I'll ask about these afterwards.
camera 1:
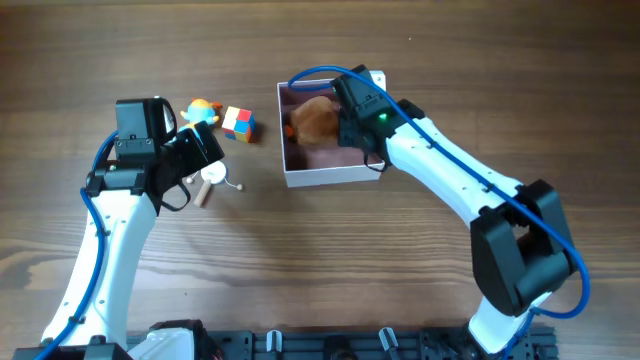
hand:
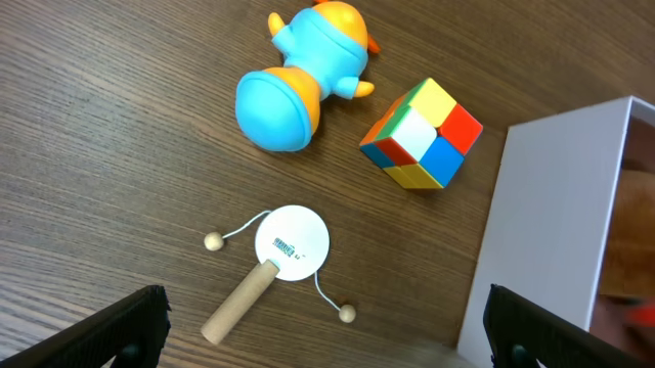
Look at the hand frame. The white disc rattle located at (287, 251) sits 21.9 cm from the camera.
